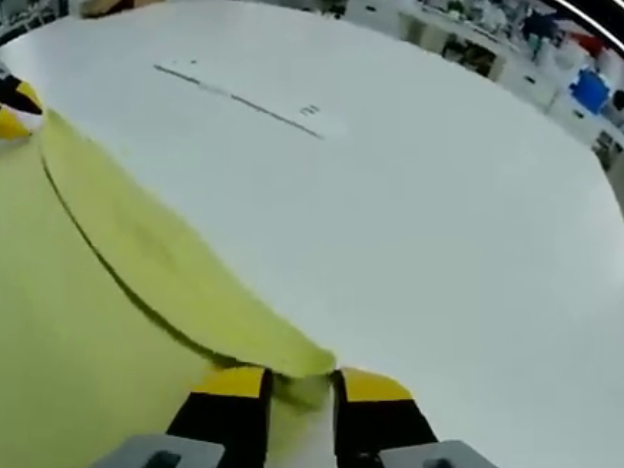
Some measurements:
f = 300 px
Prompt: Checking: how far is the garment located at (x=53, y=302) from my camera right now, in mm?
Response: 113mm.

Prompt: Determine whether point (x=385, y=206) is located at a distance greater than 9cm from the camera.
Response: Yes

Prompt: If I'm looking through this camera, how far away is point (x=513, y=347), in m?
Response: That's 0.151m.

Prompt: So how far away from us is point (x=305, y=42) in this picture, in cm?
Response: The camera is 47.3cm from point (x=305, y=42).

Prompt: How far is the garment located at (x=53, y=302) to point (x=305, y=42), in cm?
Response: Somewhere around 54.3cm.

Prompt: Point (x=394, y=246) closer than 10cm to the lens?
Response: No

